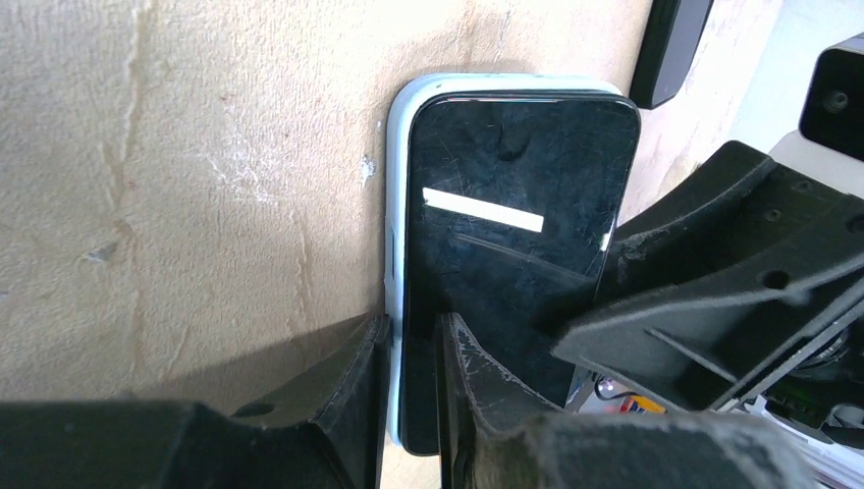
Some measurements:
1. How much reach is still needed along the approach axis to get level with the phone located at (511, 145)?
Counting only the direction the gripper points, the phone located at (511, 145) is ahead of the jaw tips by 2.3 cm.
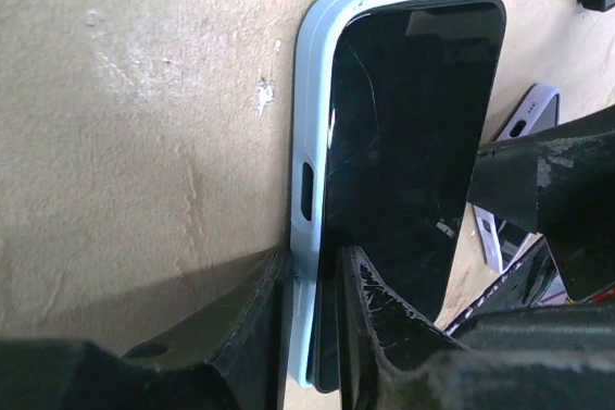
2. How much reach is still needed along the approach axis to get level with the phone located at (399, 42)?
Counting only the direction the gripper points, the phone located at (399, 42) is ahead of the jaw tips by 2.6 cm.
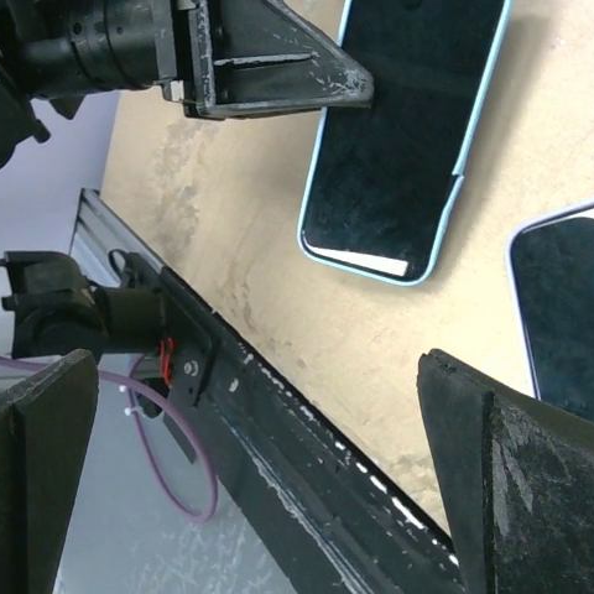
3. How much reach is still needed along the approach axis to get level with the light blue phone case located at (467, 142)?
Counting only the direction the gripper points, the light blue phone case located at (467, 142) is ahead of the jaw tips by 14.1 cm.
